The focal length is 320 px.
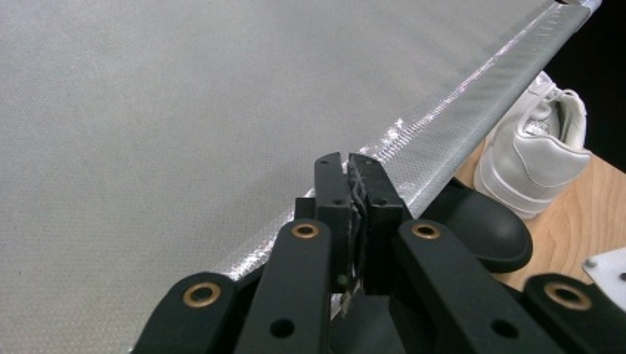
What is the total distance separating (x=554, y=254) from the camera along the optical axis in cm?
35.5

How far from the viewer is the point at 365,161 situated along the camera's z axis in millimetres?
112

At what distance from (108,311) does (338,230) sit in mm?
72

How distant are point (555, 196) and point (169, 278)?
38.8 centimetres

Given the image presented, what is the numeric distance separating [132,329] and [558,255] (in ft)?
1.384

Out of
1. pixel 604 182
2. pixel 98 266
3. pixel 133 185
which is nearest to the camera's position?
pixel 98 266

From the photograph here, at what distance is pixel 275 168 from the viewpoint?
149 mm

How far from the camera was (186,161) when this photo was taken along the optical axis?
0.466 ft

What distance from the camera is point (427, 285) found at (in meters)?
0.059

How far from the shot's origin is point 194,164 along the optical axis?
142 mm

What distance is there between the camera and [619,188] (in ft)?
1.429

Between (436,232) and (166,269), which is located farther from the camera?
(166,269)

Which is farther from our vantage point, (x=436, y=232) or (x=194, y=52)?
(x=194, y=52)

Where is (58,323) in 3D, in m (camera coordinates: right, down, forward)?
(-0.073, 0.042, 0.091)

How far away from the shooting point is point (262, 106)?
17.4cm

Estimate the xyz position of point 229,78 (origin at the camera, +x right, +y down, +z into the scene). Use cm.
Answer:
(-4.7, -5.6, 18.1)

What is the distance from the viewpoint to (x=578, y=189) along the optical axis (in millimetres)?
418

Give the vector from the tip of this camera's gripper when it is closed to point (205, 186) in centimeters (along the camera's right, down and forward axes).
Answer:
(-5.4, -0.4, 1.9)

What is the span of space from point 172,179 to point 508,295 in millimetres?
122

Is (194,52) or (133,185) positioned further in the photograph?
(194,52)

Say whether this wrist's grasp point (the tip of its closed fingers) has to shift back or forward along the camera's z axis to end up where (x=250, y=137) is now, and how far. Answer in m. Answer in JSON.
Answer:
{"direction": "forward", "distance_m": 0.048}

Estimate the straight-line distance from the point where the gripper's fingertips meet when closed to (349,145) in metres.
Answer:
0.056

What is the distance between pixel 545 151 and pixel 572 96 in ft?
0.375

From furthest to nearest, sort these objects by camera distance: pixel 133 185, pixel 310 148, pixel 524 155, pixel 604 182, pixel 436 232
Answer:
pixel 604 182, pixel 524 155, pixel 310 148, pixel 133 185, pixel 436 232

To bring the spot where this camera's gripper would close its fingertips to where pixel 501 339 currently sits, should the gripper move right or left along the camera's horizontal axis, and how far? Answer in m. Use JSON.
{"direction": "right", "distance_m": 0.017}

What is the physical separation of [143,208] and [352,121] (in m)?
0.108

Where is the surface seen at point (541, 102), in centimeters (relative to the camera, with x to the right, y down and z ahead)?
(27.2, -8.9, 38.0)
